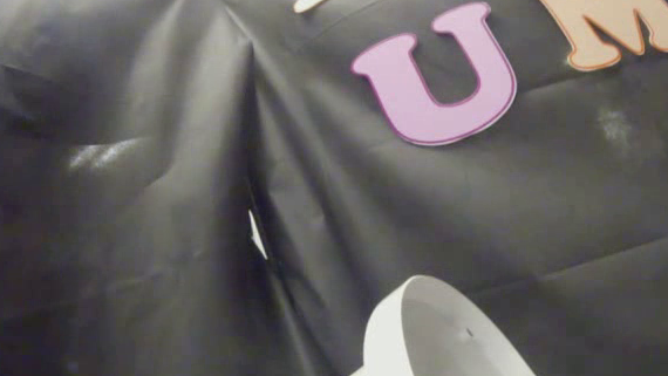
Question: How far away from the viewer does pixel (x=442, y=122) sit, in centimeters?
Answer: 73.2 cm

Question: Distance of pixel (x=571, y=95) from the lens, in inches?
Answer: 24.8 in

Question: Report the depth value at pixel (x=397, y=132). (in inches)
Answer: 30.5 in

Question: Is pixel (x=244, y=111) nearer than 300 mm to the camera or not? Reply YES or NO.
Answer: NO

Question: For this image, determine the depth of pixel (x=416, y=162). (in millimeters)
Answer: 750 mm

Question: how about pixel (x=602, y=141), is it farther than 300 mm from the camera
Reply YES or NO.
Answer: YES

